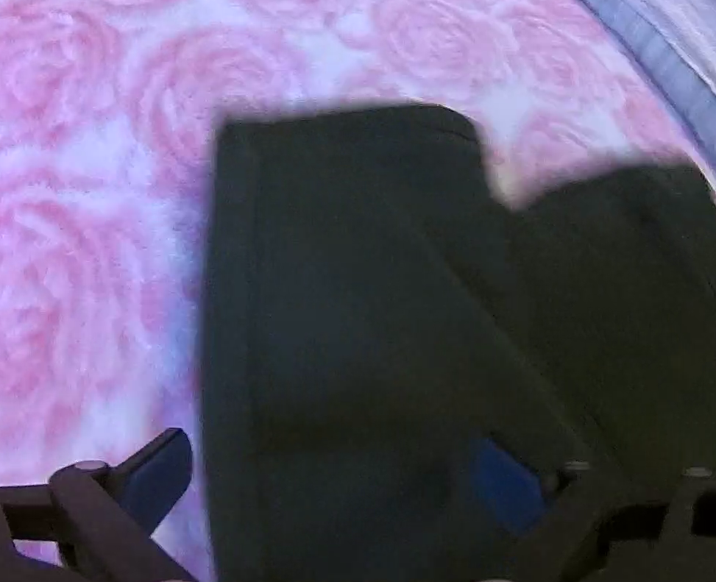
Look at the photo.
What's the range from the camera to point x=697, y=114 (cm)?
50.6 cm
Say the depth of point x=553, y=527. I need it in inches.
3.0 in
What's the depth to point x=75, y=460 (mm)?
199 mm
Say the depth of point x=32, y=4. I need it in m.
0.267 m
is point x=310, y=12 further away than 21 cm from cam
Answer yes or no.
yes
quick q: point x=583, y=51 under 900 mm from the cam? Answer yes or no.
yes
